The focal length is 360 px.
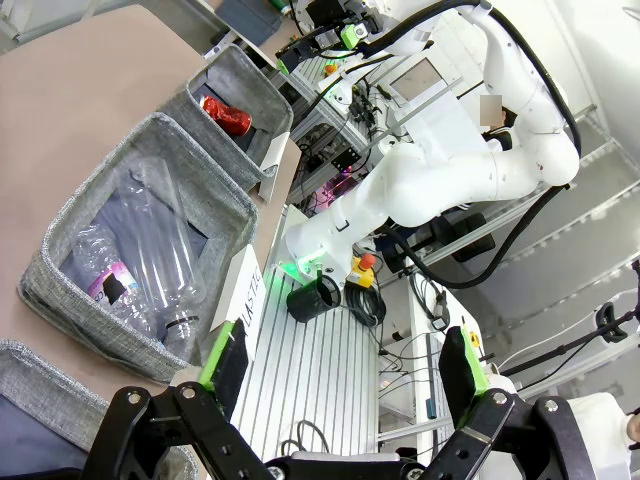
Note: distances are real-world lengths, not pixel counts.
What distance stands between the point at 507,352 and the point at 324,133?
1.950 metres

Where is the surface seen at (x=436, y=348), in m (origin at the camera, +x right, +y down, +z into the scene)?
(0.337, 0.299, 0.987)

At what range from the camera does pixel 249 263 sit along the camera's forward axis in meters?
0.487

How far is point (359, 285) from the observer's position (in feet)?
3.420

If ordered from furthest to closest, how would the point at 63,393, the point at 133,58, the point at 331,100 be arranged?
the point at 331,100, the point at 133,58, the point at 63,393

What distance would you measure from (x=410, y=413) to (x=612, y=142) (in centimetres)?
283.6

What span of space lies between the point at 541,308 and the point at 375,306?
183.6cm

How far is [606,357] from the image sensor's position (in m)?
0.548

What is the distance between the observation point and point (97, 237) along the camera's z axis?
39.9 cm

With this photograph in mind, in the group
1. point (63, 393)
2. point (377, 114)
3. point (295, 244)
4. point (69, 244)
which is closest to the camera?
point (63, 393)

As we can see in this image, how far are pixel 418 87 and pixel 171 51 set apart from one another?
1.902 m

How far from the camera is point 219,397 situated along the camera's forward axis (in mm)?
110

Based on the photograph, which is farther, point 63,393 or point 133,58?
point 133,58

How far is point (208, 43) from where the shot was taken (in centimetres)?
227.1

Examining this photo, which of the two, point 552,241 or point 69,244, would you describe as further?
point 552,241

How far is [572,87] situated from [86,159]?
3308mm

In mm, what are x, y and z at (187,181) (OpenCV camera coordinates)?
(-199, -95, 513)

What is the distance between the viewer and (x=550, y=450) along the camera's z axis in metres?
0.076

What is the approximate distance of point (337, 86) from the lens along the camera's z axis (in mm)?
1695

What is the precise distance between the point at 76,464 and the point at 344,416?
63.6cm

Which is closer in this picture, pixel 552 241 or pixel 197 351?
pixel 197 351

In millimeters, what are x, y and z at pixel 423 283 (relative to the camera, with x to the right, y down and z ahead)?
(334, 124, 1138)

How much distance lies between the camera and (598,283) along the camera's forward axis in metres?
1.981
